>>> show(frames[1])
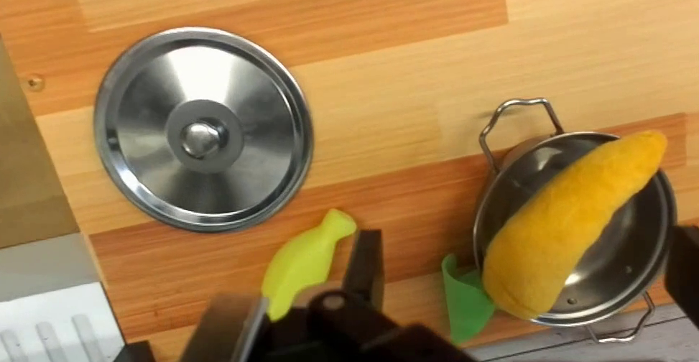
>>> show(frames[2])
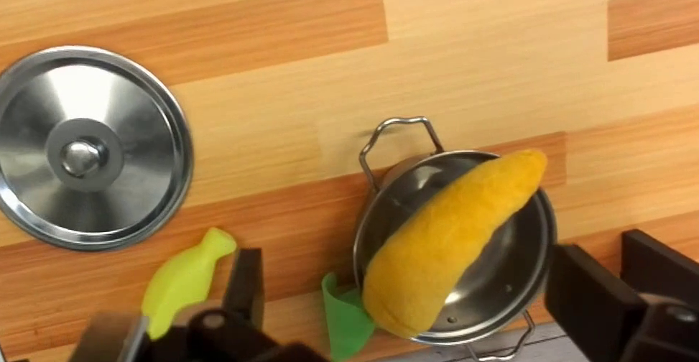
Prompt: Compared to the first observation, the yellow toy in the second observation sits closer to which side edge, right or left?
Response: Left.

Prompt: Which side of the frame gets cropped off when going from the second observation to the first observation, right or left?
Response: Right.

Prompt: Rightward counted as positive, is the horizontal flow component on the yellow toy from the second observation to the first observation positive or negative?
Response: Positive.

